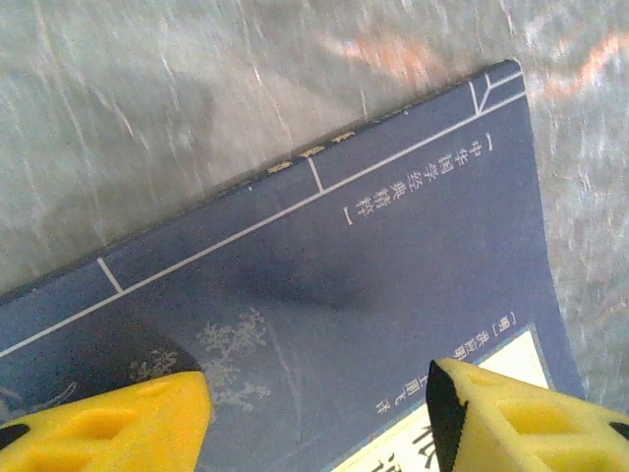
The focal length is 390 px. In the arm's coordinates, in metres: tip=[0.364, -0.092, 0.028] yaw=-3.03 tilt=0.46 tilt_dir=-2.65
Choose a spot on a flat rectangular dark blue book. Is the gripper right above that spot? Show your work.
Flat rectangular dark blue book: pixel (344, 275)
Where the gripper would land: (299, 359)
Gap right in the image ≈ 0.013 m
Gap up in the image ≈ 0.021 m
Image right, in the arm's axes = (cos(yaw), sin(yaw)) = (cos(-3.03), sin(-3.03)) = (-0.994, -0.111)
Image up, in the arm's axes = (-sin(yaw), cos(yaw)) = (0.111, -0.994)
Move = gap right × image right + gap up × image up = 0.013 × (-0.994, -0.111) + 0.021 × (0.111, -0.994) = (-0.011, -0.022) m
Goal = tip + move = (0.364, -0.092) + (-0.011, -0.022) = (0.353, -0.114) m
Length of the move = √((-0.011)² + (-0.022)²) = 0.025 m
Lined up (within 0.02 m)? 0.025 ≥ 0.02, so no
